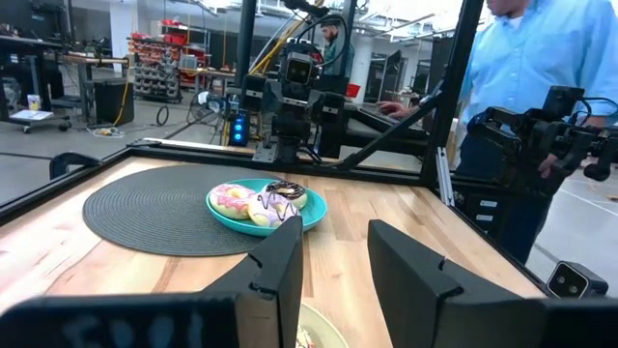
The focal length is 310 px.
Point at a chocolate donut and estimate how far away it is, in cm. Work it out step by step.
Pixel: (286, 188)
Edges: (273, 183), (306, 200)
Size in pixels = sqrt((306 - 273)^2 + (200 - 183)^2) = 37 px
True size ≈ 5.9 cm
Depth = focal length * true size / size in pixels = 310 * 5.9 / 37 = 49.4 cm
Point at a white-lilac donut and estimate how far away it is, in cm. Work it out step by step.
Pixel: (230, 196)
Edges: (210, 194), (248, 205)
Size in pixels = sqrt((248 - 210)^2 + (205 - 194)^2) = 40 px
True size ≈ 6.0 cm
Depth = focal length * true size / size in pixels = 310 * 6.0 / 40 = 46.5 cm
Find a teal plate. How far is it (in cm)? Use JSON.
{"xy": [314, 211], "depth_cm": 48.1}
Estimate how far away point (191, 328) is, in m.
0.036
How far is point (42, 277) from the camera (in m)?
0.307
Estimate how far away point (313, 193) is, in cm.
52.1
